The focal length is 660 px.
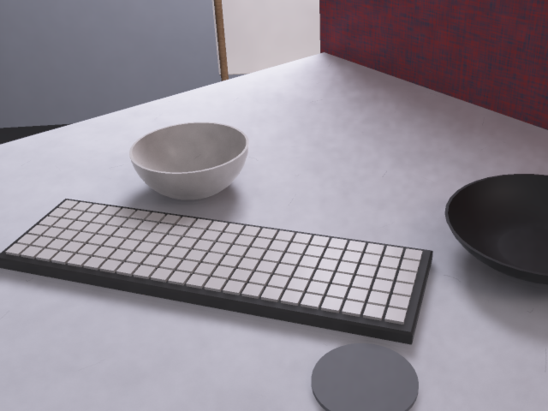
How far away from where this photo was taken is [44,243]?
2.314ft

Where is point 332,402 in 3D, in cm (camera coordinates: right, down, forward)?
(4.5, 15.2, 51.2)

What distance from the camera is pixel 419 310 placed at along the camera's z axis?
592 millimetres

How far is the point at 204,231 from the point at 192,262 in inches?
2.32

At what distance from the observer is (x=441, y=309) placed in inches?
23.87

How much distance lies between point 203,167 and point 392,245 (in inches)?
11.69

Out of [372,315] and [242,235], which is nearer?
[372,315]

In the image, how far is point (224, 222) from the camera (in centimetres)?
73.0

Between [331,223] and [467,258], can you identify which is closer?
[467,258]

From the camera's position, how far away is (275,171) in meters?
0.857

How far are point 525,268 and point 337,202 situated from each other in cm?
22.6

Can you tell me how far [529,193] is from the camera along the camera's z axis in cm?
73.2

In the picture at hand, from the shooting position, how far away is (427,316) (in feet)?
1.966

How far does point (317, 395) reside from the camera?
1.705 feet

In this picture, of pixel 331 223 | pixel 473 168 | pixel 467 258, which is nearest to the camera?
pixel 467 258

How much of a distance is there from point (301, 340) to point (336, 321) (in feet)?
0.114

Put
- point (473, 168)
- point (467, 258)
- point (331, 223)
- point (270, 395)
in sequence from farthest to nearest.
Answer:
point (473, 168)
point (331, 223)
point (467, 258)
point (270, 395)

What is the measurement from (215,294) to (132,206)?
22.8cm

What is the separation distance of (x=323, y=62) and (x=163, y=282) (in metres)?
0.702

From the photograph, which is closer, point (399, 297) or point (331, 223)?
point (399, 297)

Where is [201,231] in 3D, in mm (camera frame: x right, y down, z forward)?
(-77, 28, 710)

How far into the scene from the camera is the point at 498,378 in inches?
20.90

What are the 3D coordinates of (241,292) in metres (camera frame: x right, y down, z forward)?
(-0.030, 0.081, 0.621)
